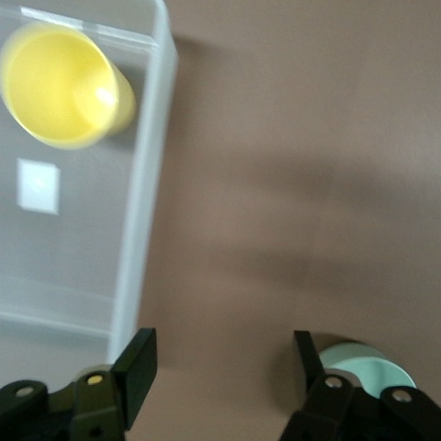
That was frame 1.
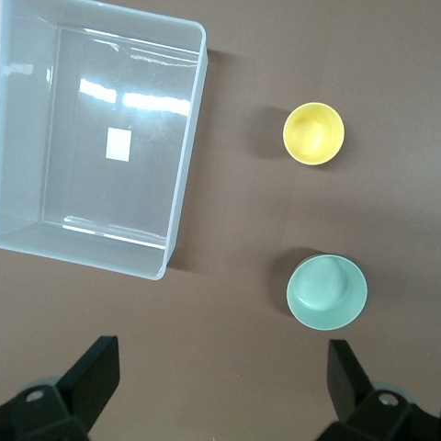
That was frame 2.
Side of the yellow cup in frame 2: right.
